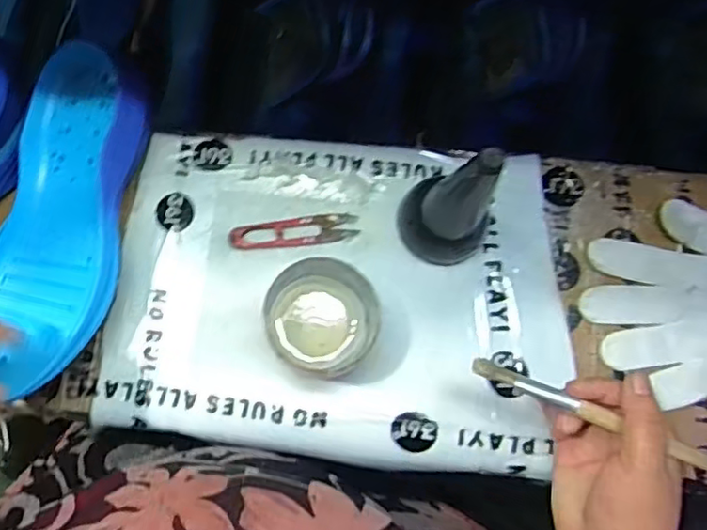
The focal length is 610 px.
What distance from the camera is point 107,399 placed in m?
0.453

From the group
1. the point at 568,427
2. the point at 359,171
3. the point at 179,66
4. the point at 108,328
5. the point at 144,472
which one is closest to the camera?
the point at 144,472

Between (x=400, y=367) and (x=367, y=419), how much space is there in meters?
0.047

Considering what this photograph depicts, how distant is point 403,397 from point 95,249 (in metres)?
0.258

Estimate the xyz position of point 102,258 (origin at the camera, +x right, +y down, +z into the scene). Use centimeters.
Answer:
(-18.2, -0.4, 41.8)

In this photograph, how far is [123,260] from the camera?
0.471m

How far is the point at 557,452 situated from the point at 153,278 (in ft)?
1.065

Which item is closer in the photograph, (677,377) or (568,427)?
(568,427)

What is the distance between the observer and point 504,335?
1.636 ft

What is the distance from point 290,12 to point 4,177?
11.24 inches

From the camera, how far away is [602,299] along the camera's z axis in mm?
507

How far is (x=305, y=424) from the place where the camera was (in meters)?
0.462

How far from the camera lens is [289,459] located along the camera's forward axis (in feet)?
1.578

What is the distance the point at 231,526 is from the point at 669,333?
36.4cm

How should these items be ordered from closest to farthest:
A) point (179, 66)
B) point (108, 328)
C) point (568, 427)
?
point (568, 427) → point (108, 328) → point (179, 66)

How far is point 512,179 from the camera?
52.3 centimetres

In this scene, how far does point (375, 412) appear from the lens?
47.3 cm

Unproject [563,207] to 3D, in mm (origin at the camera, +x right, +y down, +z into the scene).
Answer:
(168, -49, 528)

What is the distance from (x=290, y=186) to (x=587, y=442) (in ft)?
0.931

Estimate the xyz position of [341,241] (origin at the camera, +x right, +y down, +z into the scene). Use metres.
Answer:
(-0.012, -0.020, 0.496)

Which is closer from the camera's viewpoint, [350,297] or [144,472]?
[144,472]

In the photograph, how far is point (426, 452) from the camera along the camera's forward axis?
47.1 cm

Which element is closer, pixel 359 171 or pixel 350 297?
pixel 350 297
